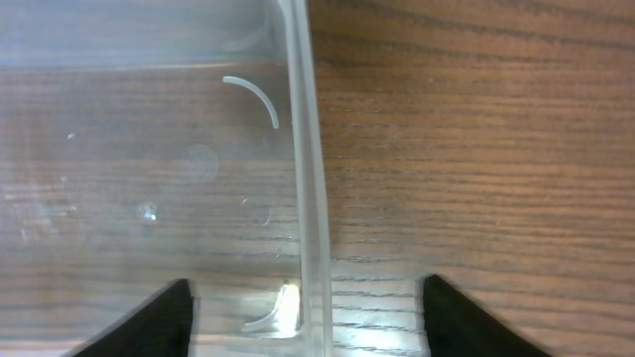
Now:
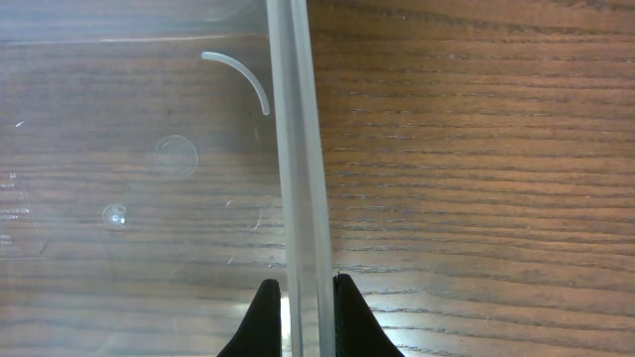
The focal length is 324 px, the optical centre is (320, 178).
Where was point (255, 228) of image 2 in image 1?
[265, 224]
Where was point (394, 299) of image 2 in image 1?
[384, 285]
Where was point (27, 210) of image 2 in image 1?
[74, 208]
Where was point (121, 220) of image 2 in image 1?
[152, 217]
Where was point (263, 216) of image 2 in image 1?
[272, 214]
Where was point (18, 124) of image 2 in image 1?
[69, 136]
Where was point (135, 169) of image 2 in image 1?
[165, 173]
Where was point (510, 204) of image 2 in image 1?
[482, 204]
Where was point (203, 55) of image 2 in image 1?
[224, 78]
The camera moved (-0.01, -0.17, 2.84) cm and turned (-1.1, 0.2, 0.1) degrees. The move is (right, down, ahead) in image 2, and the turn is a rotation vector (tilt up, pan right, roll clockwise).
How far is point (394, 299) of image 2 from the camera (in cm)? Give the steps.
Same point in image 1: (384, 285)
Lens distortion: small
Without the rotation = (384, 285) rotated by (1.1, -0.2, -0.1) degrees = (383, 278)
Shift in y = 278 - 299 = -21 px
Pixels from centre = 278 - 178 = 100 px
Depth = (focal length * move down - pixels from centre * move ahead) / shift = (324 * (-0.17) - 100 * 2.84) / (-21) = (-55.08 - 284) / (-21) = -339.08 / (-21) = 16.1 cm
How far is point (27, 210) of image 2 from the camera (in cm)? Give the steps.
Same point in image 1: (74, 208)
Lens distortion: small
Without the rotation = (74, 208) rotated by (1.1, -0.2, -0.1) degrees = (73, 202)
Shift in x = 73 - 27 = 46 px
Pixels from centre = 73 - 320 = -247 px
Depth = (focal length * move right - pixels from centre * move ahead) / shift = (324 * (-0.01) - (-247) * 2.84) / 46 = (-3.24 - (-701.48)) / 46 = 698.24 / 46 = 15.2 cm
